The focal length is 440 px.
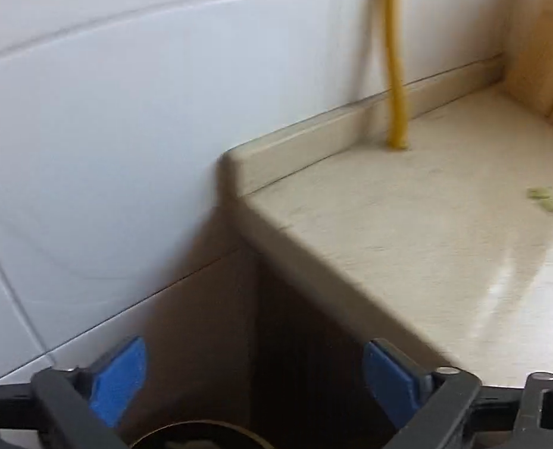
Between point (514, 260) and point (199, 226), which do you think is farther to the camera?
point (199, 226)

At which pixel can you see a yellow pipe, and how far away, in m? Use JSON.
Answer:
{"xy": [393, 6], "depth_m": 0.380}

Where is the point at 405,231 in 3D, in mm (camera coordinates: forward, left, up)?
(350, -104, -5)

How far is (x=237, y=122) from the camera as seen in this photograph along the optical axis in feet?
1.167

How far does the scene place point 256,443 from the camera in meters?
0.471

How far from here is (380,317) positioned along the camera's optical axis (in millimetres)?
300

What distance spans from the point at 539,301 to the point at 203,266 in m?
0.297

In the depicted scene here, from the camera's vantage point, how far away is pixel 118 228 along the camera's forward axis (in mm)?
327

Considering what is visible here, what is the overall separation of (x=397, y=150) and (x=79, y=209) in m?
0.315

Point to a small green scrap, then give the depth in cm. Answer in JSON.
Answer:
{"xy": [544, 198], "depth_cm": 39.8}

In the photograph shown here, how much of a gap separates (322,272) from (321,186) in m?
0.094

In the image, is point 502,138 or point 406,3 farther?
point 502,138

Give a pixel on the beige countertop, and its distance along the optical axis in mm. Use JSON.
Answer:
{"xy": [458, 257], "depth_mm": 327}

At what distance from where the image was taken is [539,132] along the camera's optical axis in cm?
51.7

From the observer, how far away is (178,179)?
1.130 ft

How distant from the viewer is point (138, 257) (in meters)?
0.355

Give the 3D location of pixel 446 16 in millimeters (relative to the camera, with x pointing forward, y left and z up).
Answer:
(484, -214, 259)

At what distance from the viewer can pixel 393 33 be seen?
1.300 feet

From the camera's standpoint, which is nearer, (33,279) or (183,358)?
(33,279)

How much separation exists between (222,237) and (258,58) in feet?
0.549
